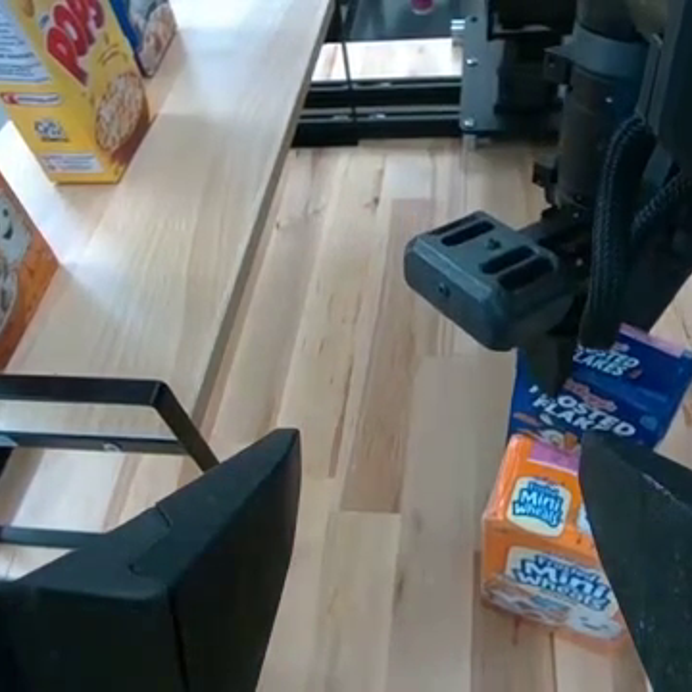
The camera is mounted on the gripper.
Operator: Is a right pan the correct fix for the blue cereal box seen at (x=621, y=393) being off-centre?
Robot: yes
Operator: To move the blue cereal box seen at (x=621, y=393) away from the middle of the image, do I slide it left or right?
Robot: right
